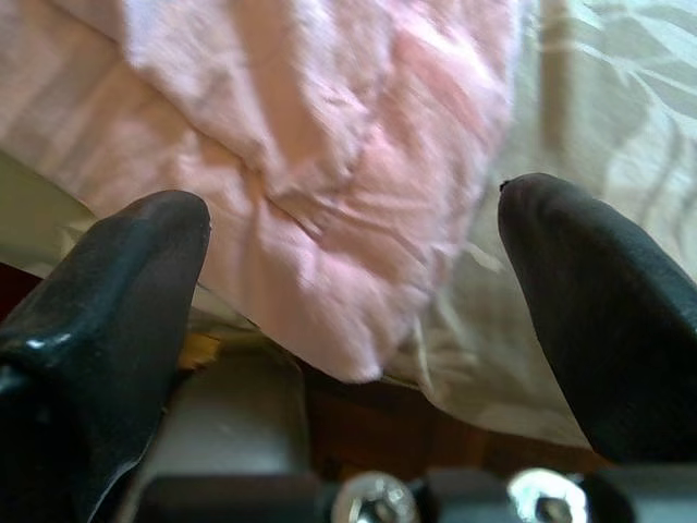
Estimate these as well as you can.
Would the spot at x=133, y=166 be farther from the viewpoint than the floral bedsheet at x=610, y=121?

nope

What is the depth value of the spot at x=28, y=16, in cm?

13.2 centimeters

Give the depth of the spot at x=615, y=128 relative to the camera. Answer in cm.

17.4 centimeters

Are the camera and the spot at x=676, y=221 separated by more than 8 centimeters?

yep

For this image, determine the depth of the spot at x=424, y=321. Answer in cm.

18.0 centimeters

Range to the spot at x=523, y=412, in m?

0.210 meters

